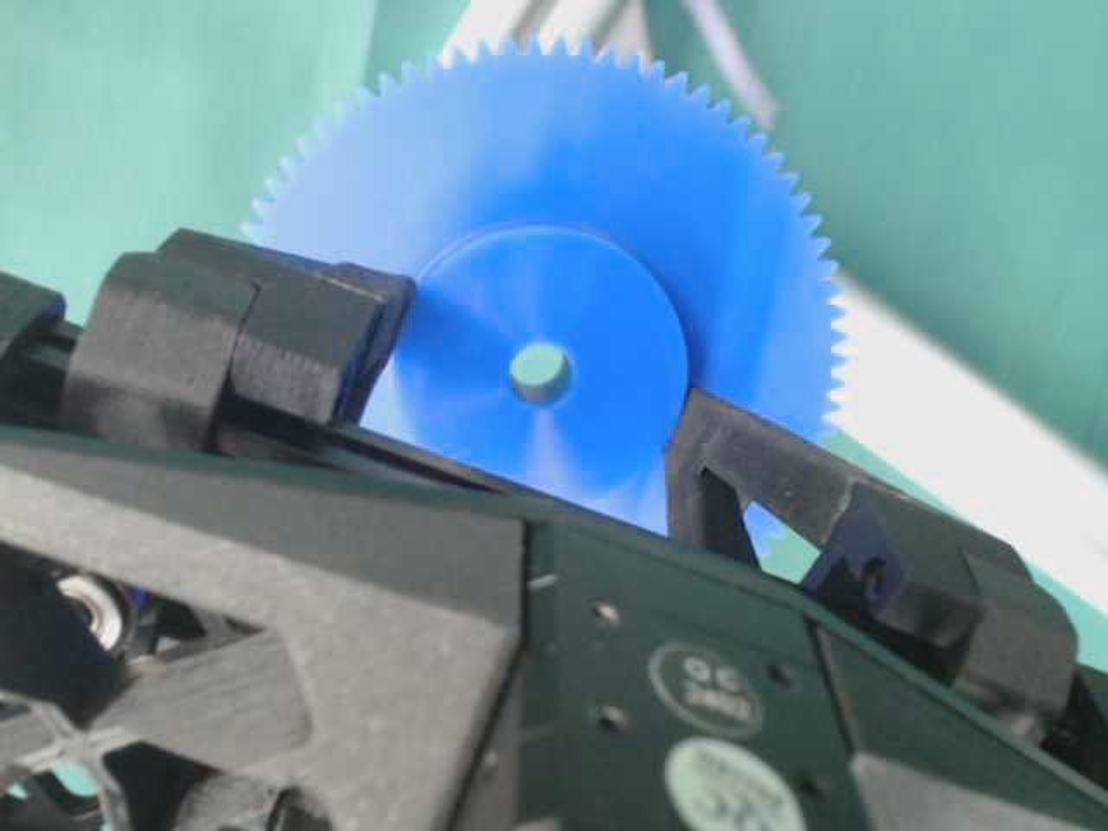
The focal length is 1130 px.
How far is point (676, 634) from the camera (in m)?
0.096
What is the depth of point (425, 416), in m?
0.176
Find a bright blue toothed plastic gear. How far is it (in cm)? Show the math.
Position in the image: (566, 199)
Endpoints: (434, 62), (664, 442)
Apparent span = sqrt((664 - 434)^2 + (442 - 62)^2) = 444 px
Physical span: about 6.8 cm
Distance = focal length * physical span / apparent span = 1130 * 6.8 / 444 = 17.3 cm
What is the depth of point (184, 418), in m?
0.116
